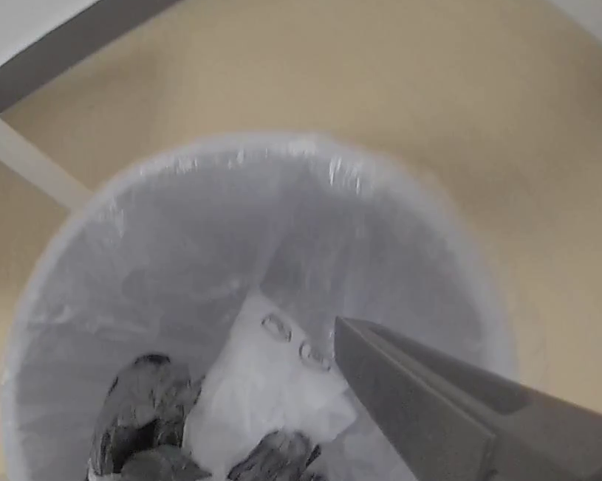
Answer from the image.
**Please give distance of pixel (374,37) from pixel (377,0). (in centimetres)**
About 7.9 cm, straight-line.

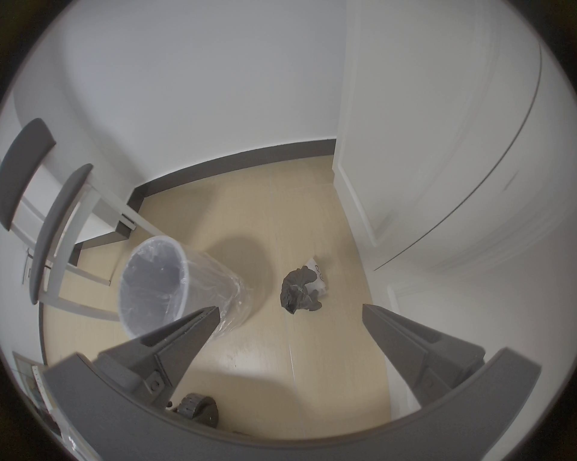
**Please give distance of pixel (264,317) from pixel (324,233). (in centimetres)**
About 33.1 cm, straight-line.

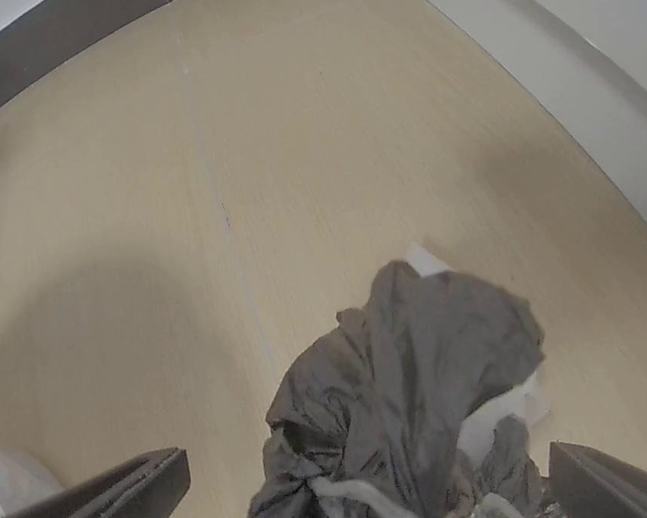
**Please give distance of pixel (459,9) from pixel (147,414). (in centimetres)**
About 41.3 cm, straight-line.

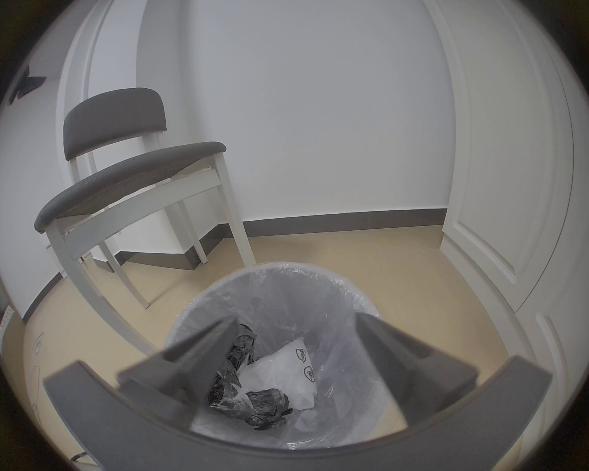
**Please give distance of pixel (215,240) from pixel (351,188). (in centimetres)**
About 74.3 cm, straight-line.

